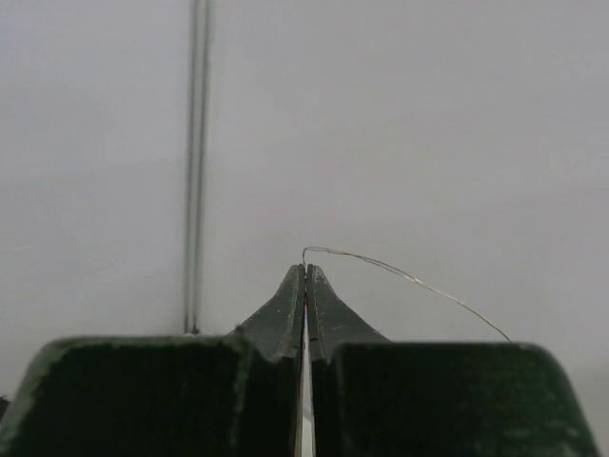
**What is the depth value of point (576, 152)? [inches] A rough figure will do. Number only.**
16

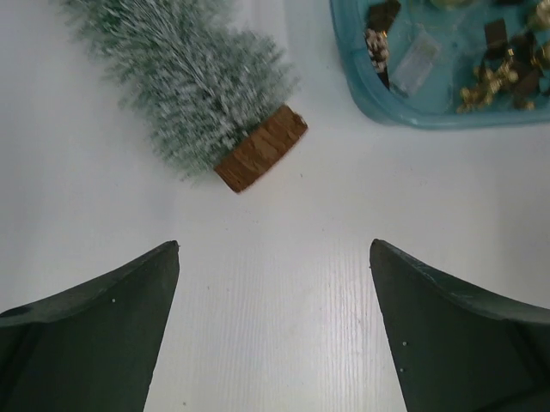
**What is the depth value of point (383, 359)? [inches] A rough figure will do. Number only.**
14

